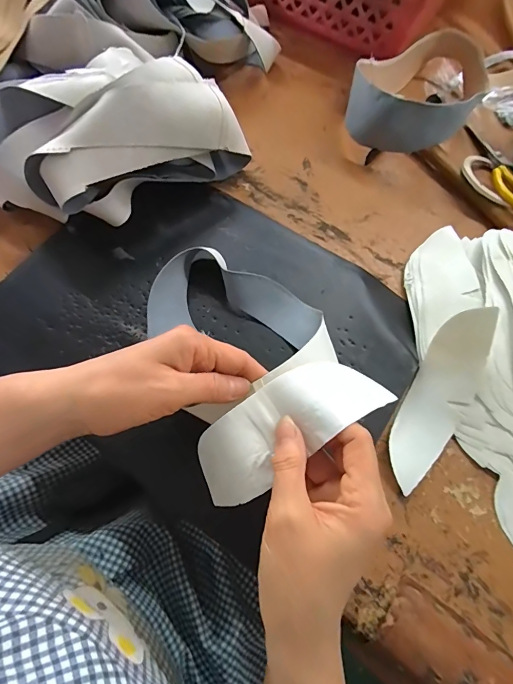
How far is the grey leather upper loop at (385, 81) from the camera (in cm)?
52.1
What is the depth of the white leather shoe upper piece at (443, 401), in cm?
37.3
